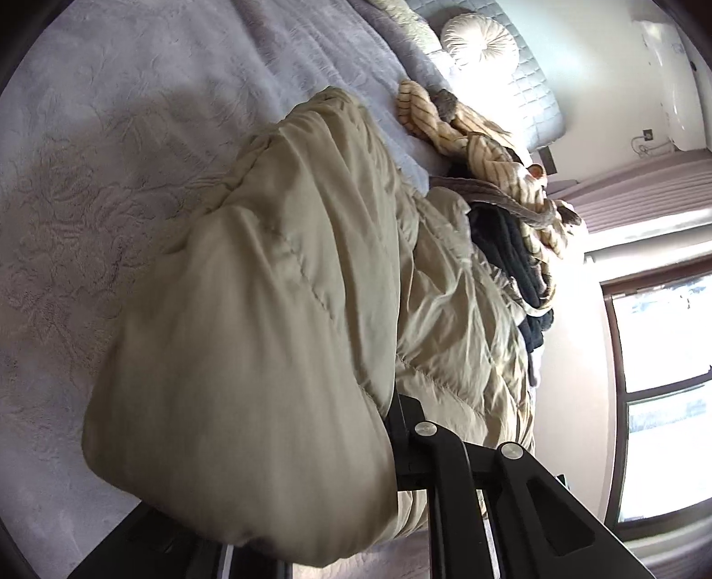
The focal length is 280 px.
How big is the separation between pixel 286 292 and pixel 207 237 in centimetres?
2.9

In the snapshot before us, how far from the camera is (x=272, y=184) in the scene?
0.088 metres

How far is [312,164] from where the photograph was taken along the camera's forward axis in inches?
3.90

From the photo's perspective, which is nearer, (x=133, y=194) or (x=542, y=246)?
(x=133, y=194)

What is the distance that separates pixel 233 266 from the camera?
0.233ft

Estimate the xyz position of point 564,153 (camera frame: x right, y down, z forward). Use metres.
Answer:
(1.369, -0.929, 1.322)

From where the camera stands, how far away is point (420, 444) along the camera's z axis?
0.071 m

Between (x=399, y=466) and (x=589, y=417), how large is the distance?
4.235 feet

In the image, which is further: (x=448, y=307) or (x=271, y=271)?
(x=448, y=307)

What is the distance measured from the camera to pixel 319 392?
6.9cm

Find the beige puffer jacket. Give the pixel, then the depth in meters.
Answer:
(277,274), 0.076 meters

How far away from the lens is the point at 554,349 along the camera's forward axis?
1071 millimetres

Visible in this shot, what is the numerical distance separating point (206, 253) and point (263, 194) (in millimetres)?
29

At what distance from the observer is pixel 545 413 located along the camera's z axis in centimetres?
92.2

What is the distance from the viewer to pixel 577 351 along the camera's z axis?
3.212ft

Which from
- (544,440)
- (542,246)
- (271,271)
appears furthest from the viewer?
(544,440)

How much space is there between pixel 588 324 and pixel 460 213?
4.125 feet

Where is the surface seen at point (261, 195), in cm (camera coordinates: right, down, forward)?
(-3.1, -3.1, 8.6)

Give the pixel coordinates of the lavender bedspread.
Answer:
[87,174]
